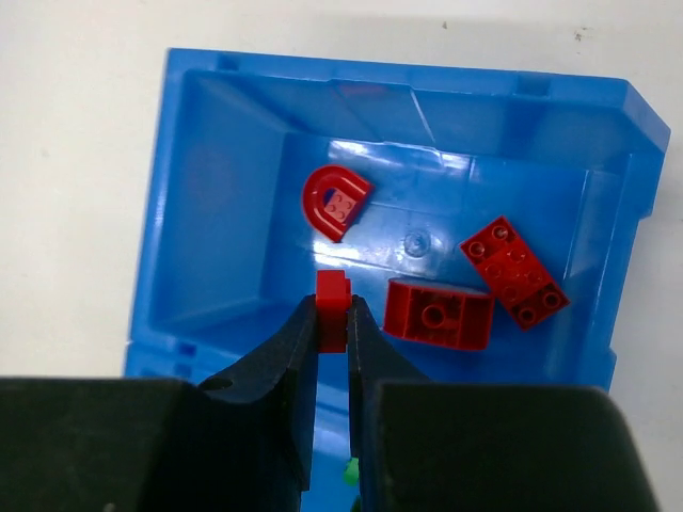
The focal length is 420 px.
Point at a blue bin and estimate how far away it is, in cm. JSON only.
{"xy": [461, 148], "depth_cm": 25.8}
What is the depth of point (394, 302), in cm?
25.4
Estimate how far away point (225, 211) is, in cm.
25.6
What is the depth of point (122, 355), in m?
0.356
